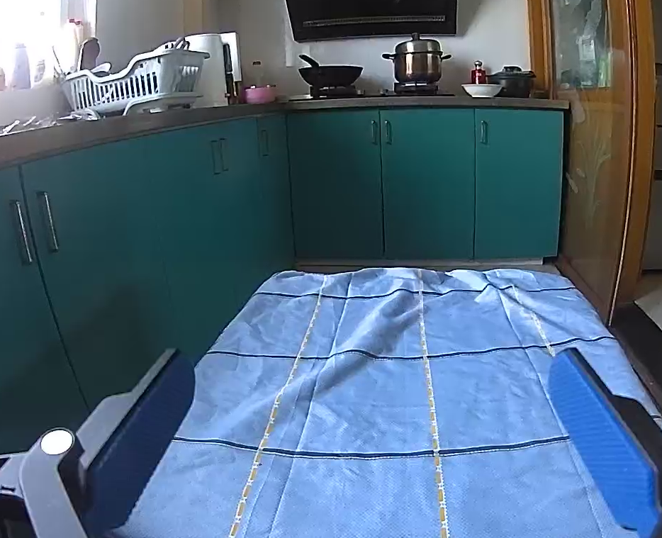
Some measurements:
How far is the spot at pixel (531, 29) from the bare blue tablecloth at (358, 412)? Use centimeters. 235.9
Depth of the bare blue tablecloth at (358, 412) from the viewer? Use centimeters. 42.6
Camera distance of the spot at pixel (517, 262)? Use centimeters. 195.9
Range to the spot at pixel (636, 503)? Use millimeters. 58
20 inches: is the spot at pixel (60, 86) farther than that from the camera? yes
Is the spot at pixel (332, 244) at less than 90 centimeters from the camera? no
